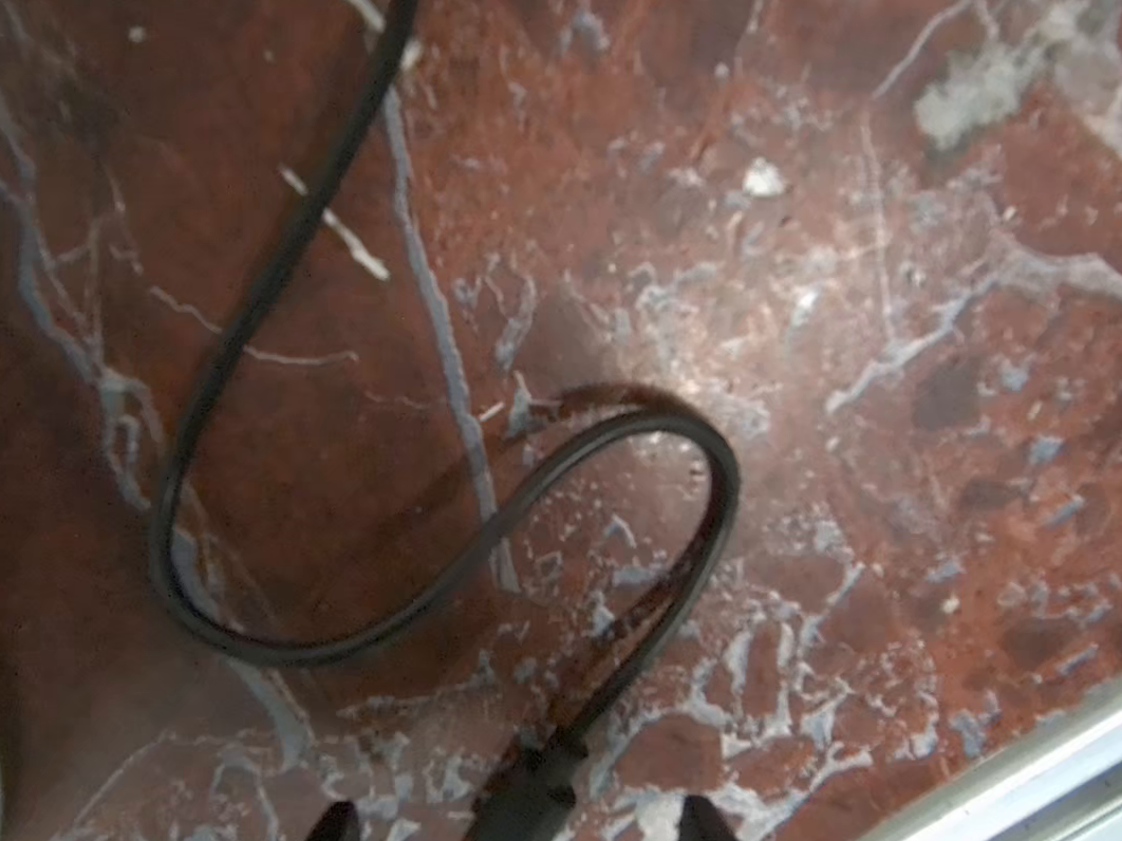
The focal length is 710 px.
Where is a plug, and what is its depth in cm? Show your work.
Location: (530, 801)
Edges: (485, 792), (555, 839)
Apparent span = √((555 − 485)² + (839 − 792)²) = 84 px
Real span ≈ 1.2 cm
Depth = focal length × real span / apparent span = 710 × 1.2 / 84 = 10.1 cm
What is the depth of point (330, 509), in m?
0.09
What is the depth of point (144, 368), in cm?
8.6
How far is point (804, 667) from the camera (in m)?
0.11
